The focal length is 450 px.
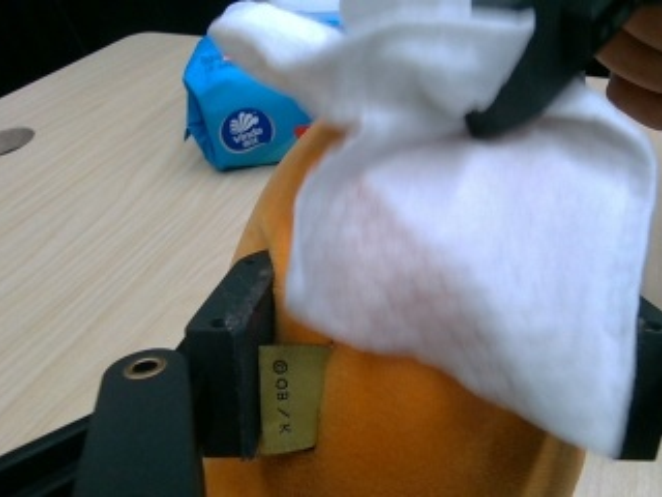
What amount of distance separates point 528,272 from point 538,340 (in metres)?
0.012

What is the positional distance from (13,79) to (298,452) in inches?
76.12

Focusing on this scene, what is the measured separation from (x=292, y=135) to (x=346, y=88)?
9.53 inches

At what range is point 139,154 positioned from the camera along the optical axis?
1.189 ft

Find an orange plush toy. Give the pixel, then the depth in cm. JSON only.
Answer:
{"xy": [389, 435], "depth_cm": 7.3}

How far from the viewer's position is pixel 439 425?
0.071 meters

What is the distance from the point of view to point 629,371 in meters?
0.064

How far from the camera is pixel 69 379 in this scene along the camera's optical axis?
0.222 meters

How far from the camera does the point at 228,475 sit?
8.6 centimetres

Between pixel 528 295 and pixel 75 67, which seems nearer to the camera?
pixel 528 295

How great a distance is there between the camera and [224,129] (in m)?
0.302

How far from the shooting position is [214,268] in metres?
0.262

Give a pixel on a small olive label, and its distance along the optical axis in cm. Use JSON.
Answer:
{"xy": [290, 398], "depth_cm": 7.9}

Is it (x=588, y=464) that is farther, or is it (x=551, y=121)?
(x=588, y=464)

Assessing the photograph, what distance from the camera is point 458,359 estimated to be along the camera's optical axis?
7.9 centimetres

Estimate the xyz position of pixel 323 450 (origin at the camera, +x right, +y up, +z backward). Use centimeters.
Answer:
(-0.1, -3.5, -7.8)

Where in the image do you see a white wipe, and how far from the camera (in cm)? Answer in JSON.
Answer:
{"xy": [472, 257], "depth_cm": 7.5}

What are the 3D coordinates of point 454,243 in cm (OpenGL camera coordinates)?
(2.1, 0.1, -7.6)

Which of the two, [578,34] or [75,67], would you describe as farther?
[75,67]

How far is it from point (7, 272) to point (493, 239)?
300 mm
